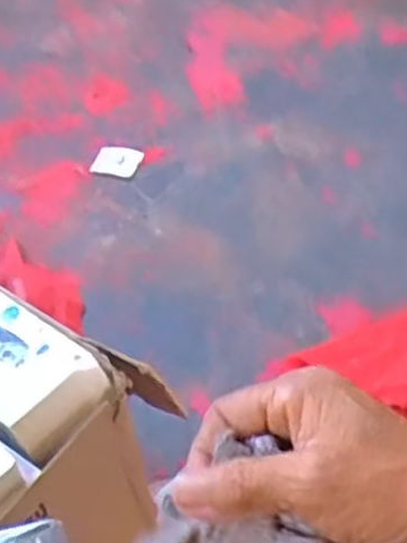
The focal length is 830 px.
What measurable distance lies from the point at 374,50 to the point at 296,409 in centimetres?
106.2

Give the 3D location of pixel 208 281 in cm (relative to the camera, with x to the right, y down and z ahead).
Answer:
(0.6, 1.3, 102.7)

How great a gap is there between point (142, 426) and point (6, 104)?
24.39 inches

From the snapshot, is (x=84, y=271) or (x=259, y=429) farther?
(x=84, y=271)

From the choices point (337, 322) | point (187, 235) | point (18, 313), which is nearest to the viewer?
point (18, 313)

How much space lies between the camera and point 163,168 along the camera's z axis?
1.144m

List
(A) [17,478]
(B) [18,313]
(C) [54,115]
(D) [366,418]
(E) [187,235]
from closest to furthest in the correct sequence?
(D) [366,418], (A) [17,478], (B) [18,313], (E) [187,235], (C) [54,115]

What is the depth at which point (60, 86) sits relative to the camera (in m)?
1.256

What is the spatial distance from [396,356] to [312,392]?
639 millimetres

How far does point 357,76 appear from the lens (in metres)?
1.233

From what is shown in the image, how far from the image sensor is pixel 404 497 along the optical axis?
27.5cm

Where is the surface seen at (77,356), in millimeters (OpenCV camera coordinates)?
(-92, 63, 607)

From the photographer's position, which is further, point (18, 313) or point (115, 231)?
point (115, 231)

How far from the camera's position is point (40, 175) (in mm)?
1157

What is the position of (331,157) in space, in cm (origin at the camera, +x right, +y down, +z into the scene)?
(17.0, -15.1, 112.1)

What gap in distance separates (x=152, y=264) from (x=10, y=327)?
42.4 centimetres

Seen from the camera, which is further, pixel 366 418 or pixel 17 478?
pixel 17 478

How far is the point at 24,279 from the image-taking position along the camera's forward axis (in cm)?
103.1

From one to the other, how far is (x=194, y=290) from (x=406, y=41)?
551mm

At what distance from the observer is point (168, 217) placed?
1.094 metres

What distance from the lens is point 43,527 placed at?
30.7 cm

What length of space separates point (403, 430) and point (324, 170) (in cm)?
85.0

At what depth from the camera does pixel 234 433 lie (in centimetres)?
31.7
